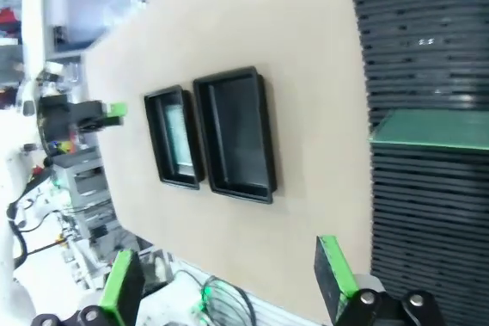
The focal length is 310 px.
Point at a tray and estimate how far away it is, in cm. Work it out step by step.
Location: (231, 105)
Endpoints: (226, 72), (247, 199)
Size in pixels = √((247 - 226)² + (199 - 72)²) = 129 px
True size ≈ 18.9 cm
Depth = focal length × true size / size in pixels = 310 × 18.9 / 129 = 45.4 cm
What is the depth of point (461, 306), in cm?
26.6
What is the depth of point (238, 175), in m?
0.500
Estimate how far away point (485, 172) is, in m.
0.230
